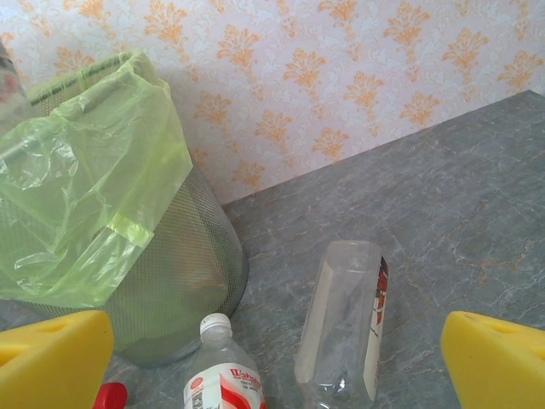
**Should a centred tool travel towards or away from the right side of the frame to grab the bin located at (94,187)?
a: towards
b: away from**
b: away from

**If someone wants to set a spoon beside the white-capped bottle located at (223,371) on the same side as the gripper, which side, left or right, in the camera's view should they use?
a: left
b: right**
b: right

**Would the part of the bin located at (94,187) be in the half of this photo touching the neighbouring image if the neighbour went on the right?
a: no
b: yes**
a: no

